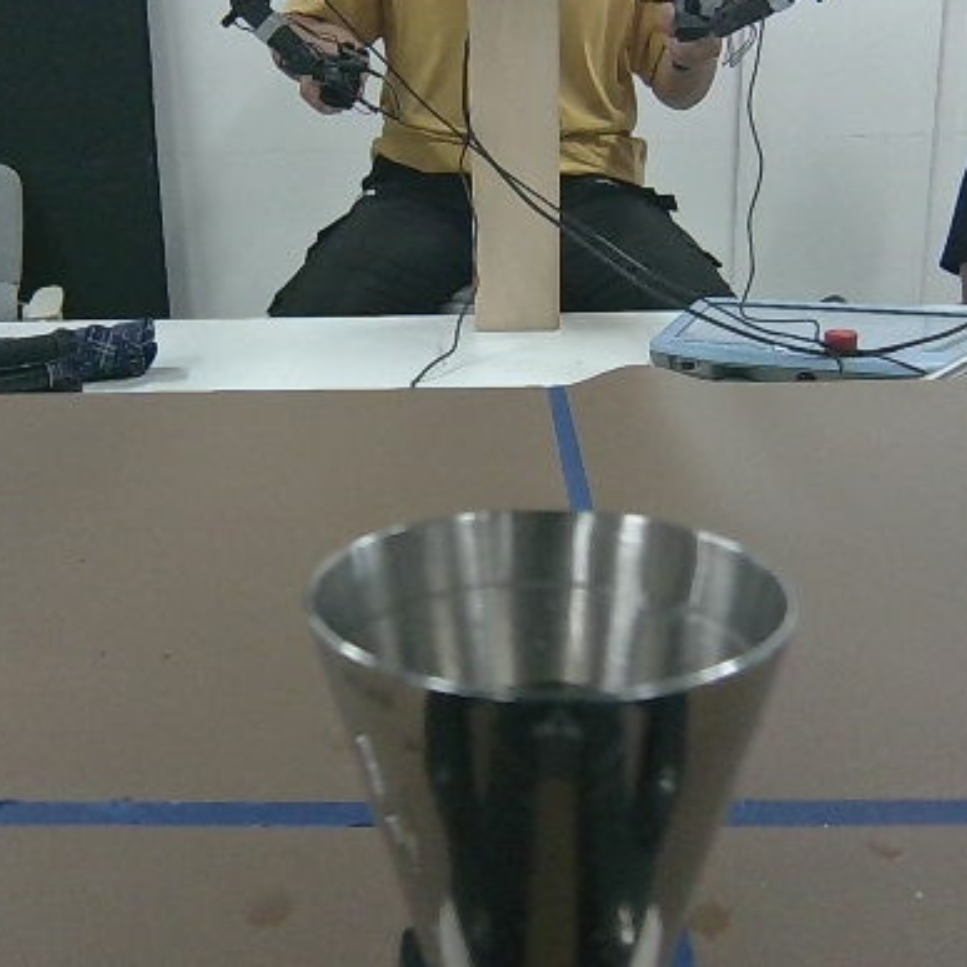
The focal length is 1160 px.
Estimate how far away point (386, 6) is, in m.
1.683
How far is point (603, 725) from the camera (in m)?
0.176
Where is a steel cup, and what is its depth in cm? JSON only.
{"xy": [545, 718], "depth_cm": 17.6}
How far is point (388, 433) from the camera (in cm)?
60.5
